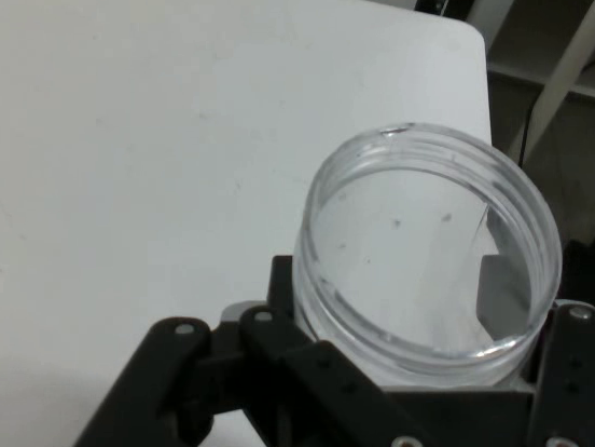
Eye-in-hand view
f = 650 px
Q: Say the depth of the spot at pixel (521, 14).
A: From the viewpoint of this photo, the spot at pixel (521, 14) is 50.8 in away.
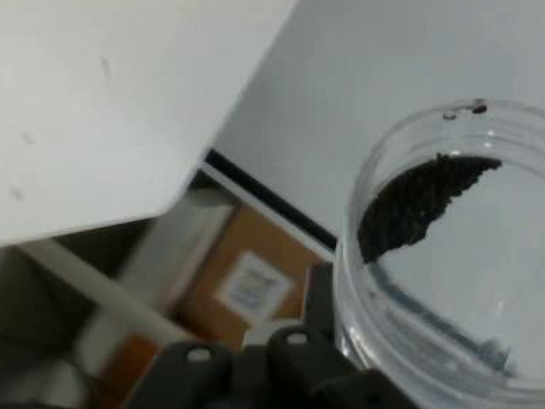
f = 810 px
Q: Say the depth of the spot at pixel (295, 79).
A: From the viewpoint of this photo, the spot at pixel (295, 79) is 43.1 in away.
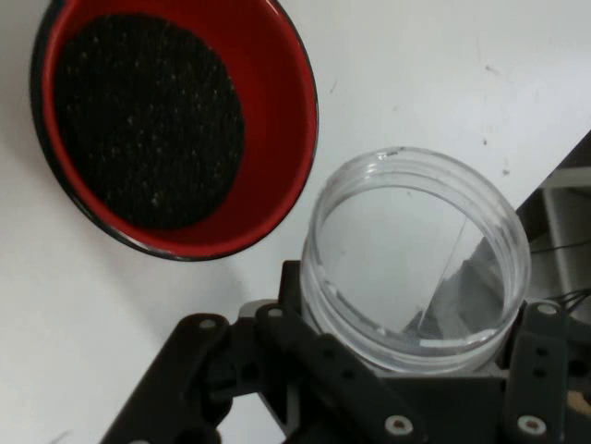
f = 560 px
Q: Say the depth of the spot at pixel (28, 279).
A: From the viewpoint of this photo, the spot at pixel (28, 279) is 11.1 in away.
